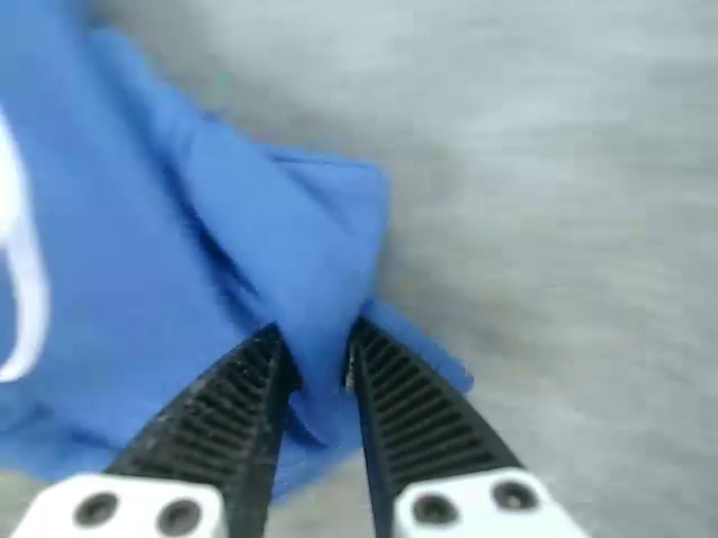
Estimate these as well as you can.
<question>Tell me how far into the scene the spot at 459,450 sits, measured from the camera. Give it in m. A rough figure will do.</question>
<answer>Roughly 0.09 m.</answer>
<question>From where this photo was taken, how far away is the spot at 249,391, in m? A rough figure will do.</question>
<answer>Close to 0.10 m.</answer>
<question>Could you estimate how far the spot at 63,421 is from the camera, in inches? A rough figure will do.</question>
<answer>I'd estimate 6 in.</answer>
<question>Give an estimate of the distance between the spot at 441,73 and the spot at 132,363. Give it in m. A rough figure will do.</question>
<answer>Approximately 0.11 m.</answer>
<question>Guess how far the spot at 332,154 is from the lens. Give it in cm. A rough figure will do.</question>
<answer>Around 12 cm.</answer>
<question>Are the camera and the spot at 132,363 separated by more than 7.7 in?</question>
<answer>no</answer>
